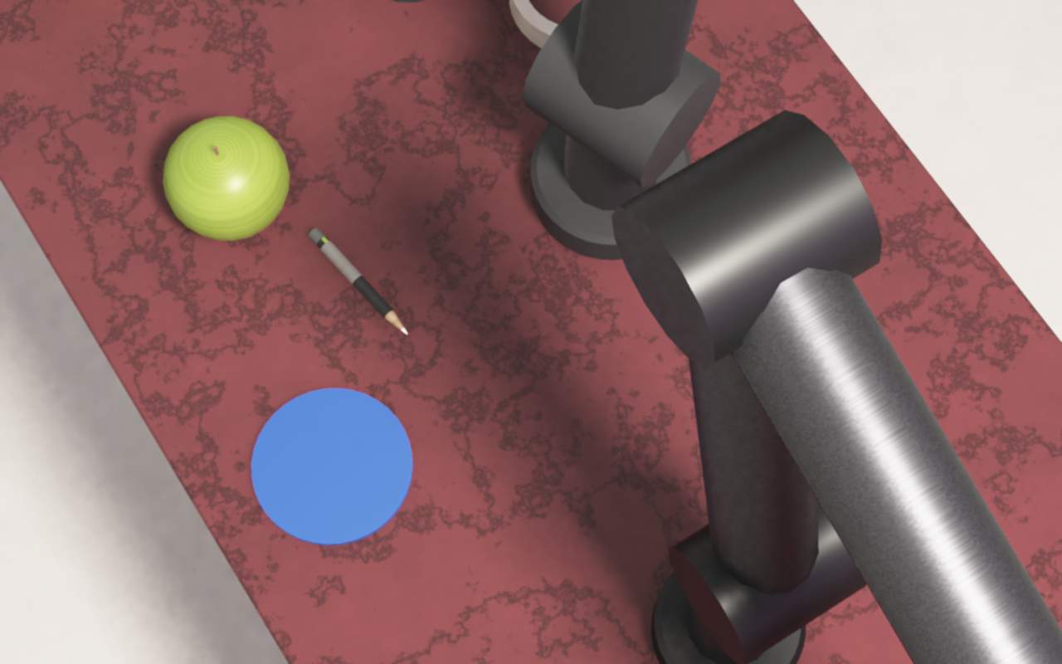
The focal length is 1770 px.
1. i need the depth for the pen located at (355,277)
1173 mm
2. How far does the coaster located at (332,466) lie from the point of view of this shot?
1135 mm
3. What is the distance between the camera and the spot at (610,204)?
1153 mm
